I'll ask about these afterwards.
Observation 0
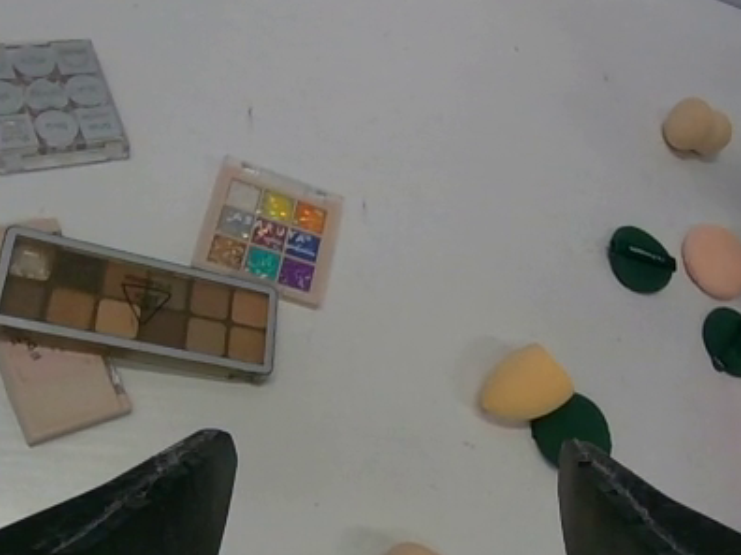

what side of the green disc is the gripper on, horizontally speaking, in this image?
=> left
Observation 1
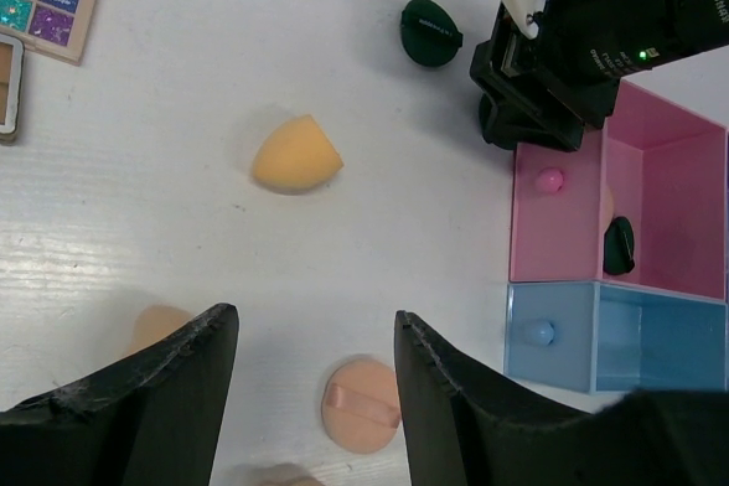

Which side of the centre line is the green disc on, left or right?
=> right
